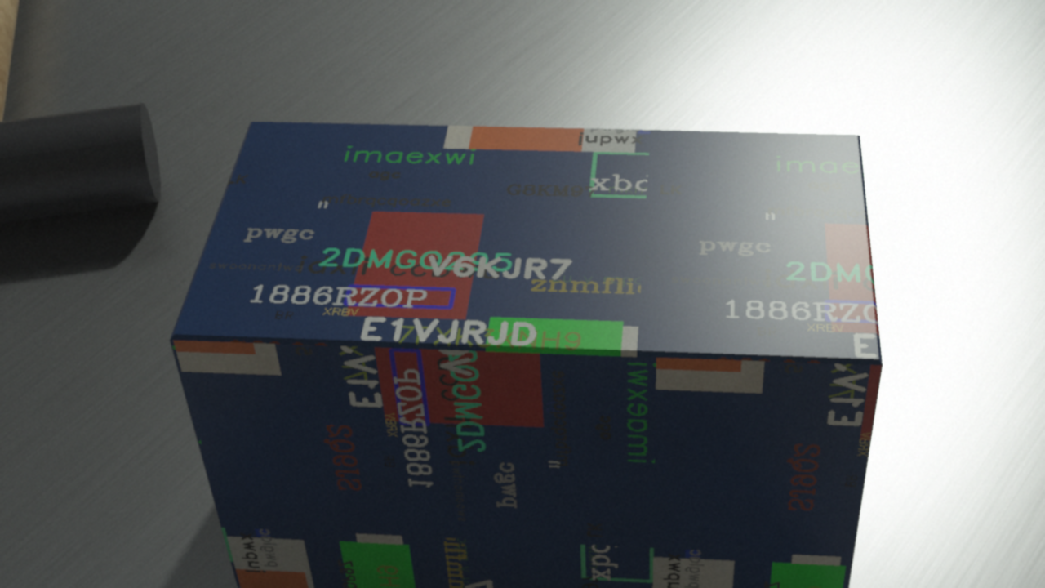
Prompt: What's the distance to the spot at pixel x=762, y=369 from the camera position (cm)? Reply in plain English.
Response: Close to 27.7 cm.

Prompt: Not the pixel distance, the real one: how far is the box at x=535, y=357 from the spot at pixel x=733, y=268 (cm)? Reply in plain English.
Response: Best guess: 4.2 cm.

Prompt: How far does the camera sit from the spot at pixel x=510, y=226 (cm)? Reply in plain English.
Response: Somewhere near 30.4 cm.

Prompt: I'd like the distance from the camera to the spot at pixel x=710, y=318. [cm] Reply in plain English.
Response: Around 28.3 cm.

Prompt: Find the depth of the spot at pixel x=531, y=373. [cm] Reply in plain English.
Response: Roughly 28.3 cm from the viewpoint.

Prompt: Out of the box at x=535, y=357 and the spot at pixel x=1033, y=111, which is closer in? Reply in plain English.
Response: The closer one is the box at x=535, y=357.

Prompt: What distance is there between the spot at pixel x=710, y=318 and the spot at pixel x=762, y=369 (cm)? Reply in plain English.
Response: 1.4 cm

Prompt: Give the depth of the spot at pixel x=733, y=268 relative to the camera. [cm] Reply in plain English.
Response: The camera is 29.3 cm from the spot at pixel x=733, y=268.

